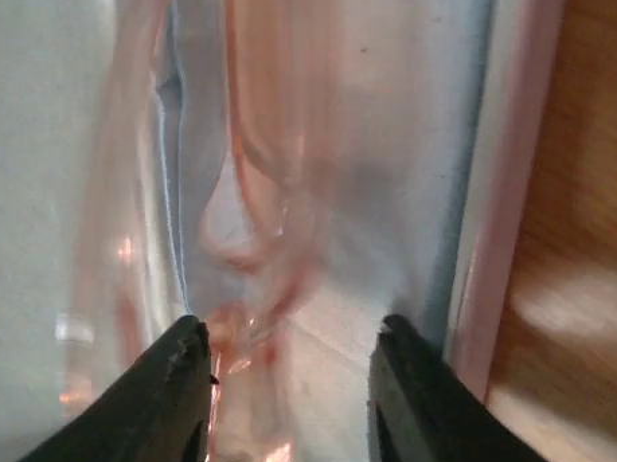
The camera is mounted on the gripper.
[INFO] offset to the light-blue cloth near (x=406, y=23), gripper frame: right 0.017 m, up 0.053 m and forward 0.013 m
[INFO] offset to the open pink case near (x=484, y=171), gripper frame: right 0.030 m, up 0.033 m and forward 0.002 m
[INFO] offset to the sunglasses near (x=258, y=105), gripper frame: left 0.007 m, up 0.033 m and forward 0.029 m
